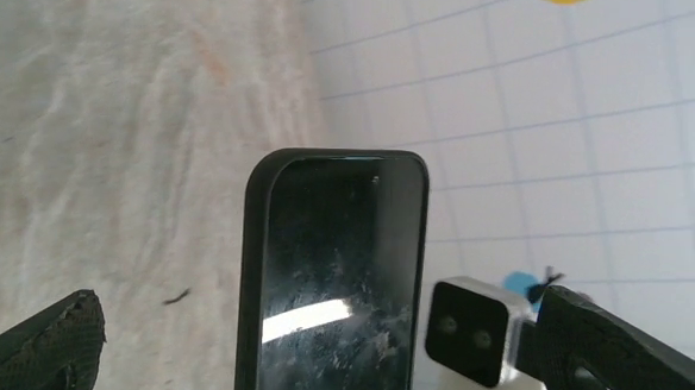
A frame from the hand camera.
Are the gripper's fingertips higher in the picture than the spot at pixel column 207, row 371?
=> Yes.
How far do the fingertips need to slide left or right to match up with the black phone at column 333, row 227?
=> Right: 0.5 centimeters.
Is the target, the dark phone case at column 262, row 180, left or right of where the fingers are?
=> Left.
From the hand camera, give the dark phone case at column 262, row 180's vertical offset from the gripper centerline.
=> Up: 1.0 centimeters.
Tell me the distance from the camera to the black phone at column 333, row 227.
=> 13.8 centimeters.
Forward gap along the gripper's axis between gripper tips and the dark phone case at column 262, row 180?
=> 3.6 centimeters.
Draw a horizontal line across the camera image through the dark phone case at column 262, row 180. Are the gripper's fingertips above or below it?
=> Below.
